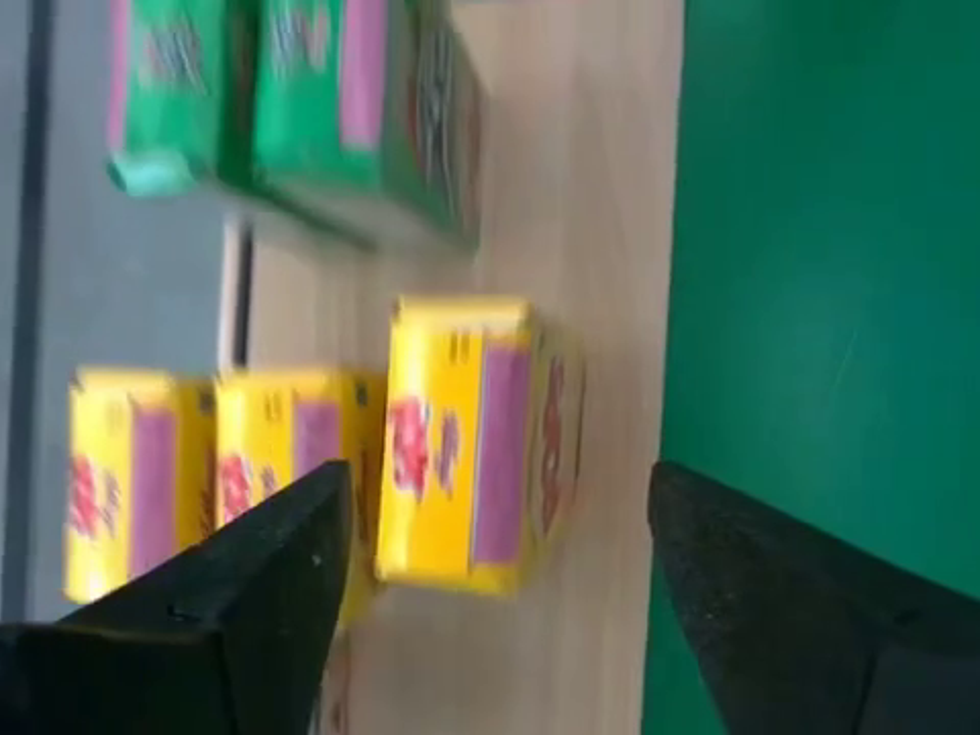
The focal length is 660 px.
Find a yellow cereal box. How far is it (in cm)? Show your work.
Location: (488, 376)
Opposite edges: (471, 590), (491, 298)
Apparent span = √((491 - 471)² + (590 - 298)²) = 293 px
Actual span ≈ 7.3 cm
Depth = focal length × actual span / apparent span = 660 × 7.3 / 293 = 16.4 cm
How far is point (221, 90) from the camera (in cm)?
19.2
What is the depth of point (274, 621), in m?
0.070
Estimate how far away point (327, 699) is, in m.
0.296
